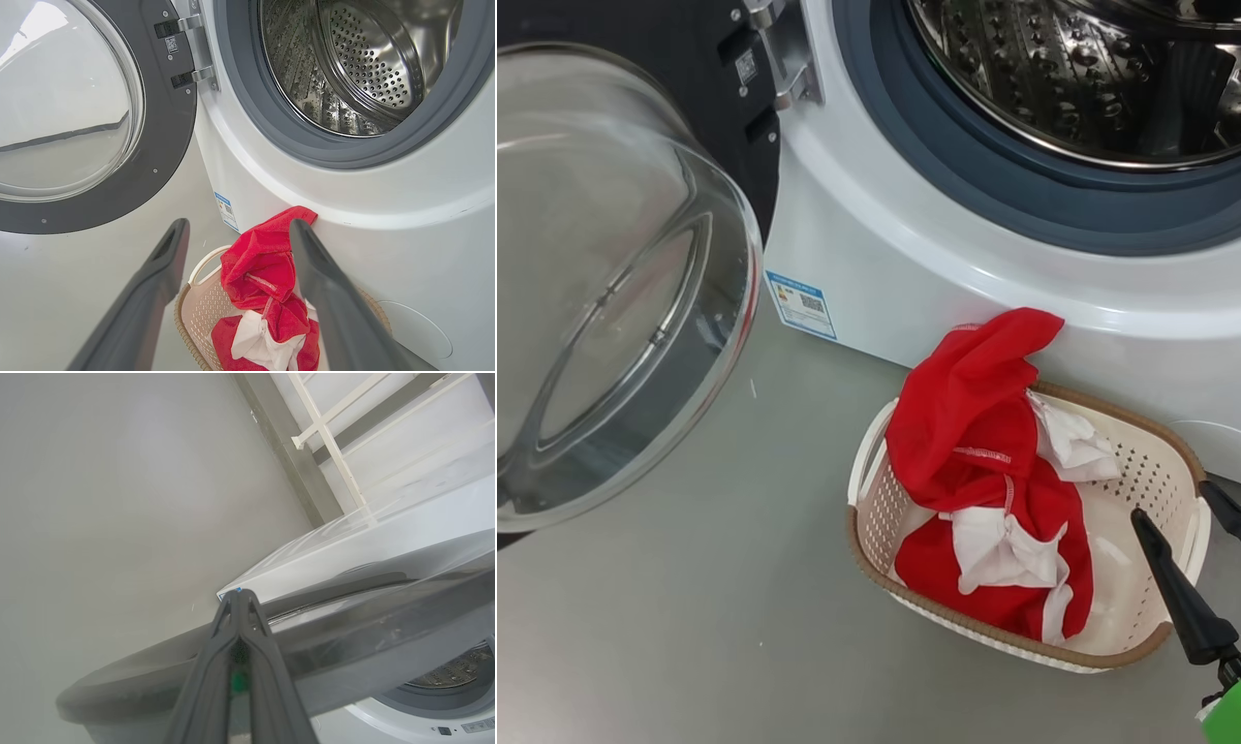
Comparing the point at [73, 204] and the drum at pixel [365, 67], the smaller distance from the camera belongs to the point at [73, 204].
The depth of the point at [393, 49] is 61 cm.
Of the point at [130, 33] and the point at [218, 93], the camera is farther from the point at [218, 93].
From the lens, the point at [486, 77] is about 21 cm away.
The depth of the point at [74, 55] is 35 cm.
The real-world distance between the drum at pixel [365, 67] and the point at [73, 204] is approximately 72 cm.
The point at [14, 200] appears at a camera distance of 40 cm.
Taking depth into account, the point at [130, 33] and the point at [218, 93] are 17 cm apart.
